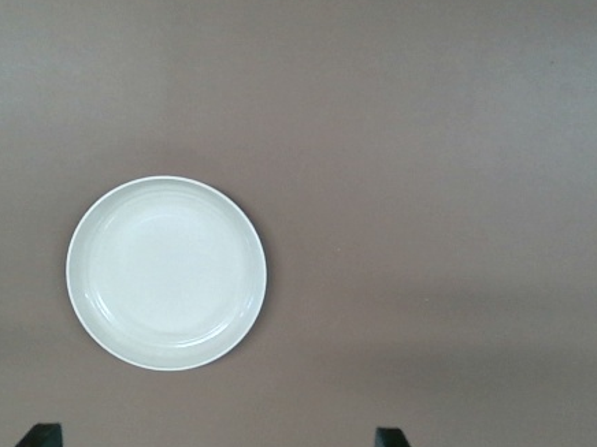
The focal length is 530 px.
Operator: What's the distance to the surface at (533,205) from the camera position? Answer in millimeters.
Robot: Around 561 mm.
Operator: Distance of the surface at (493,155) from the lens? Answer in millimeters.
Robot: I'd estimate 551 mm.
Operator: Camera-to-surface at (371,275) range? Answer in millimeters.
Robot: Estimated at 556 mm.
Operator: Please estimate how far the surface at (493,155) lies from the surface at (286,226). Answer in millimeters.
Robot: I'd say 220 mm.
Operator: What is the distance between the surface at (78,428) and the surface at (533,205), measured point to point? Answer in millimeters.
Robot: I'd say 537 mm.
